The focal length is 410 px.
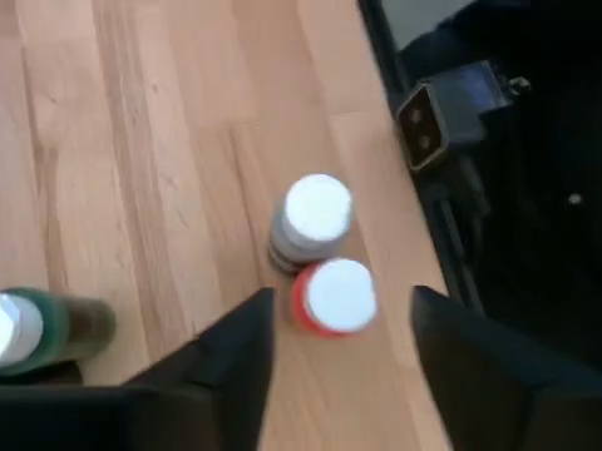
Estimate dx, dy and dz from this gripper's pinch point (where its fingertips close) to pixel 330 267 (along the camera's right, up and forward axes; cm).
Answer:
(0.0, 0.4, 4.3)

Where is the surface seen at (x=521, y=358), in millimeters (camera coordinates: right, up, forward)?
(36, -22, 65)

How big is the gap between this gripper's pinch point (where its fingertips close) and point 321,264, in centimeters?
4.5

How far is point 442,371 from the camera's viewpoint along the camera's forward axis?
0.086 metres

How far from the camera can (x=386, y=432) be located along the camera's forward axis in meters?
0.233

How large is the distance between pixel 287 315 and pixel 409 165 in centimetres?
12.5

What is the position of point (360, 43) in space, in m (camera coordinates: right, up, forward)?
(0.043, 0.131, 0.292)

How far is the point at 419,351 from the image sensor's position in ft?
0.323

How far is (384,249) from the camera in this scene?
0.849 ft

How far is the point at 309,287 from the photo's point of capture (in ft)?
0.500

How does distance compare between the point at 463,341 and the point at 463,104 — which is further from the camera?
the point at 463,104

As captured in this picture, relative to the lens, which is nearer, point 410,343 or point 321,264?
point 321,264

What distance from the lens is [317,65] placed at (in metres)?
0.284

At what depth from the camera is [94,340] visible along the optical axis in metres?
0.198

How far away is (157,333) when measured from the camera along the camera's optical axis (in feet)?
0.759

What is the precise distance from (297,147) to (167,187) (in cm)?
8.7

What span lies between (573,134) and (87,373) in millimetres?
512

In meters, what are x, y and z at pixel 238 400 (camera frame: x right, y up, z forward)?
(-0.011, -0.030, 0.069)

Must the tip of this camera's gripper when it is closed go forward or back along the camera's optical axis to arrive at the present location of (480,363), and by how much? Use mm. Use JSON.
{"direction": "back", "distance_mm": 39}

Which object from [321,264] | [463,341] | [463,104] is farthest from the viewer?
[463,104]

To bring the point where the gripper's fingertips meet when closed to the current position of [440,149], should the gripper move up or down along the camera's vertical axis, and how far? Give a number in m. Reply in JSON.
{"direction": "up", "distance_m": 0.064}

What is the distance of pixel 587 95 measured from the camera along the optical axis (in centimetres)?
44.4

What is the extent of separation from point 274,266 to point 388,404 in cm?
10.6

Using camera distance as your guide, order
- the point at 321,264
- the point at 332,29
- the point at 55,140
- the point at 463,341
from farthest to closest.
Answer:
the point at 332,29, the point at 55,140, the point at 321,264, the point at 463,341

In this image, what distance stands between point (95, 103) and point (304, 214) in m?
0.183

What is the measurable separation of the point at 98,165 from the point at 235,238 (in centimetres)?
9.6

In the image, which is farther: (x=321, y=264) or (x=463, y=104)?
(x=463, y=104)
